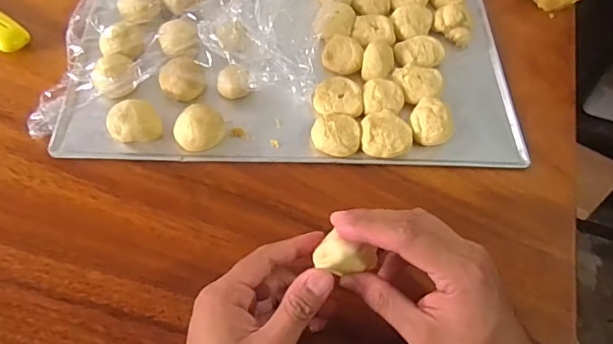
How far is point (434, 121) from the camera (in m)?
0.474
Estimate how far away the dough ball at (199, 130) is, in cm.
46.1
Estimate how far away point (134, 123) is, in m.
0.446
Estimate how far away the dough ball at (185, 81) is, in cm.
48.9
